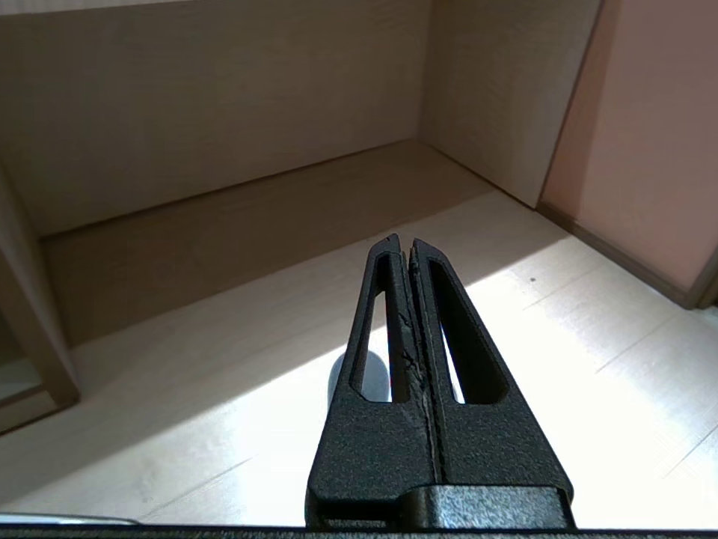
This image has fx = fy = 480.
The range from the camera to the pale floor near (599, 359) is 96.1 centimeters.
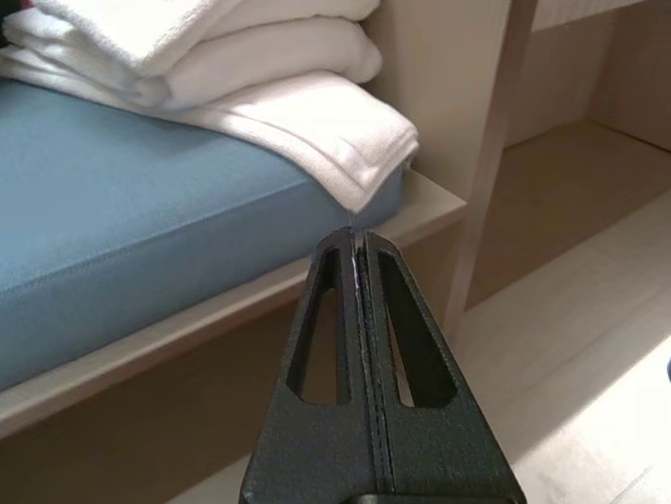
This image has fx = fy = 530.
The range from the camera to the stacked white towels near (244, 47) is 48.1 centimeters.
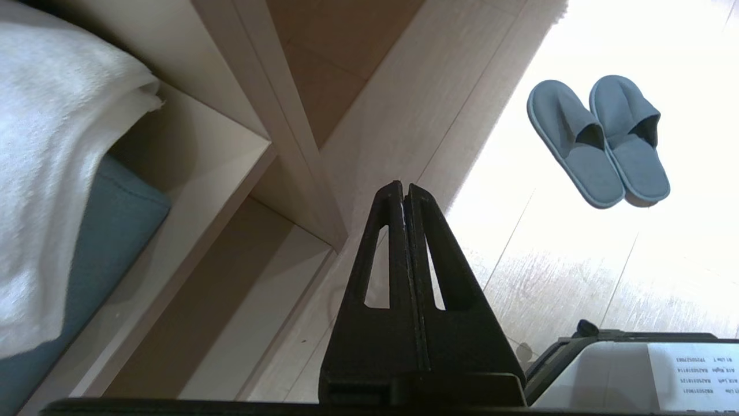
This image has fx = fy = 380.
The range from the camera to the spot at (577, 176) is 70.0 centimeters.
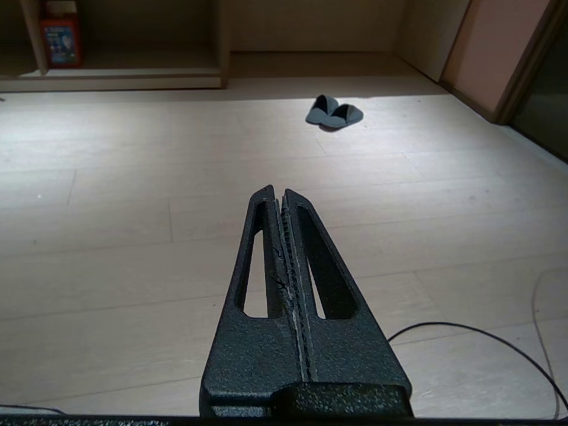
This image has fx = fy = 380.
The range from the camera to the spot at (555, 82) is 162.7 centimeters.
